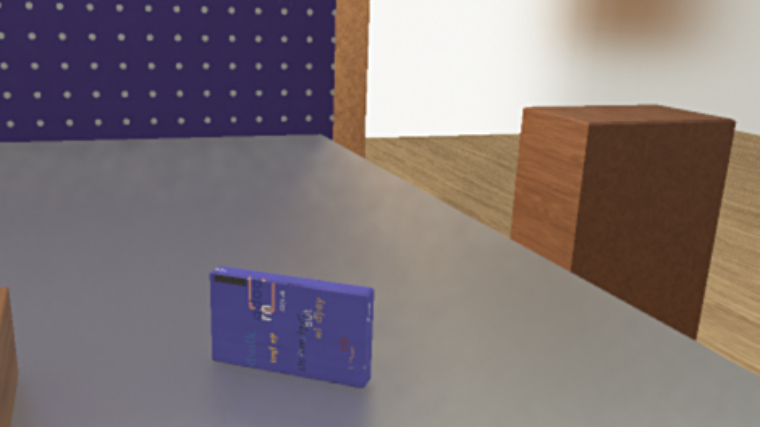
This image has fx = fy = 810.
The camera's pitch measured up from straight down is 76 degrees.
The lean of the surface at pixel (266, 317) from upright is 0 degrees.
